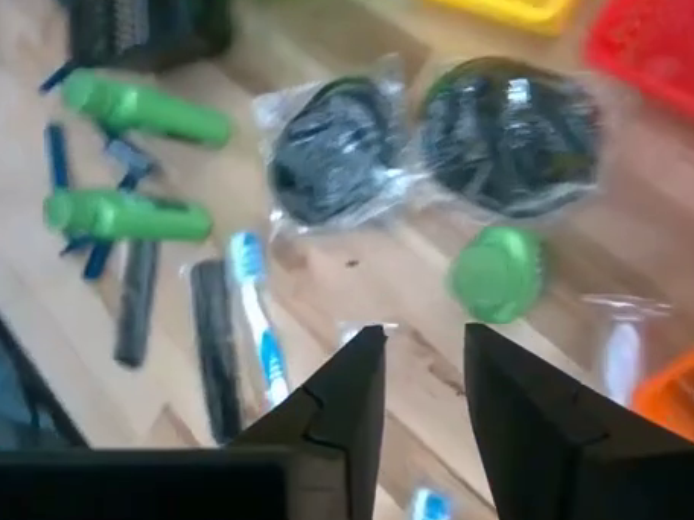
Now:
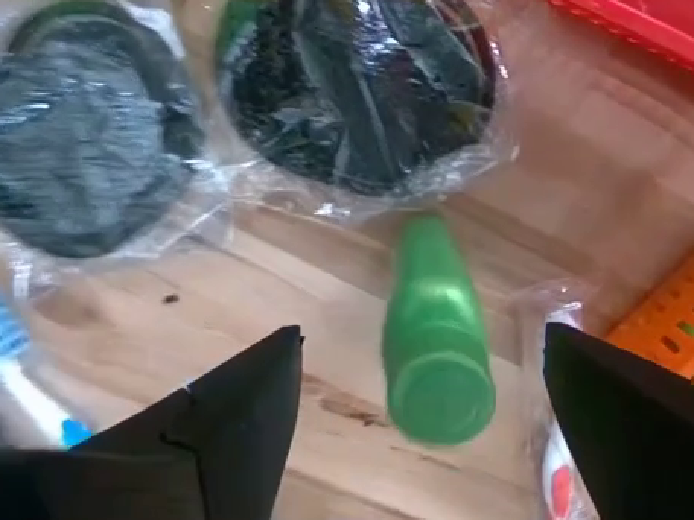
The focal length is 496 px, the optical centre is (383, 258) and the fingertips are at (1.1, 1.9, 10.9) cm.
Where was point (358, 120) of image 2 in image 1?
[493, 157]
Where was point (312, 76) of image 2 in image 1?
[471, 126]
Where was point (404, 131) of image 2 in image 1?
[523, 167]
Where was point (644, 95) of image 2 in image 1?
out of view
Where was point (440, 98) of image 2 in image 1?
[554, 149]
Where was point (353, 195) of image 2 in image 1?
[483, 207]
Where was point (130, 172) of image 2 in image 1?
[352, 173]
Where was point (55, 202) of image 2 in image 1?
[308, 184]
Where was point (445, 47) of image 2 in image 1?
[565, 119]
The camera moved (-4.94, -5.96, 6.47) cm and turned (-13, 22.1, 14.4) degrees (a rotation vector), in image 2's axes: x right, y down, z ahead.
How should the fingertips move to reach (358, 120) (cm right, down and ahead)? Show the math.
In image 1: (493, 157)
Lens distortion: small
With the camera's turn undone = (493, 157) rotated by (13, -22.1, -14.4) degrees = (255, 30)
Shift in x = 255 − 358 = -103 px
Pixels from centre = 255 − 383 = -128 px
Depth = (focal length × move right − pixels from centre × move ahead) / shift = (496 × (-4.94) − (-128) × 6.47) / (-103) = (-2450.24 − (-828.16)) / (-103) = -1622.08 / (-103) = 15.7 cm
Right of the camera = (x − centre x) × depth / focal length = (358 − 383) × 15.7 / 496 = -0.8 cm
Down from the camera = (y − centre y) × depth / focal length = (120 − 258) × 15.7 / 496 = -4.4 cm
From the fingertips = (right, down, depth) − fingertips = (-0.8, -4.4, 15.7) − (1.1, 1.9, 10.9) = (-1.9, -6.3, 4.8) cm
Is that point where the fingertips would close? no
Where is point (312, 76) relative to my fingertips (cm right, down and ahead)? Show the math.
In image 1: (471, 126)
Lens distortion: small
With the camera's turn undone = (471, 126) rotated by (13, -22.1, -14.4) degrees = (222, -4)
Shift in x = 222 − 312 = -90 px
Pixels from centre = 222 − 383 = -161 px
Depth = (focal length × move right − pixels from centre × move ahead) / shift = (496 × (-4.94) − (-161) × 6.47) / (-90) = (-2450.24 − (-1041.67)) / (-90) = -1408.57 / (-90) = 15.7 cm
Right of the camera = (x − centre x) × depth / focal length = (312 − 383) × 15.7 / 496 = -2.2 cm
Down from the camera = (y − centre y) × depth / focal length = (76 − 258) × 15.7 / 496 = -5.8 cm
From the fingertips = (right, down, depth) − fingertips = (-2.2, -5.8, 15.7) − (1.1, 1.9, 10.9) = (-3.3, -7.7, 4.8) cm
Is that point where the fingertips would close? no
